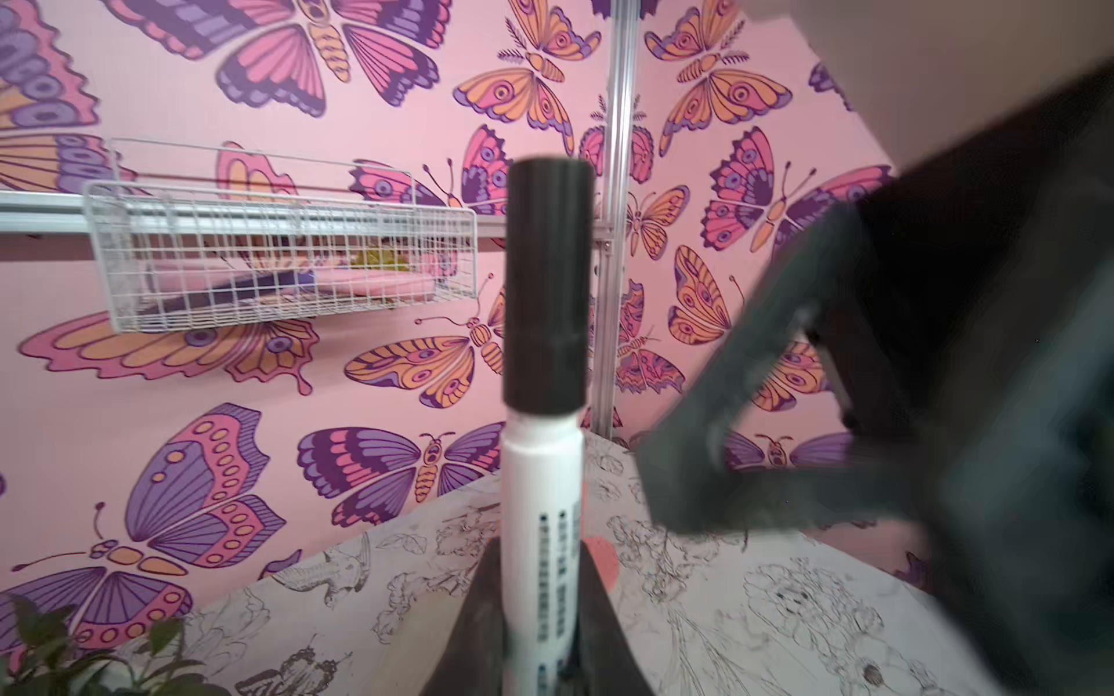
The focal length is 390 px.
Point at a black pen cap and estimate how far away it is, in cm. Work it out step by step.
Location: (551, 184)
Edges: (505, 284), (589, 287)
Size in the image = √((589 − 505)² + (287 − 284)²) = 84 px
True size ≈ 1.2 cm
Distance = focal length × true size ÷ size in the image = 390 × 1.2 ÷ 84 = 5.6 cm
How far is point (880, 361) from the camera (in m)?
0.086
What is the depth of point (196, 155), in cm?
38.4
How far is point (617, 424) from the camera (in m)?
0.848
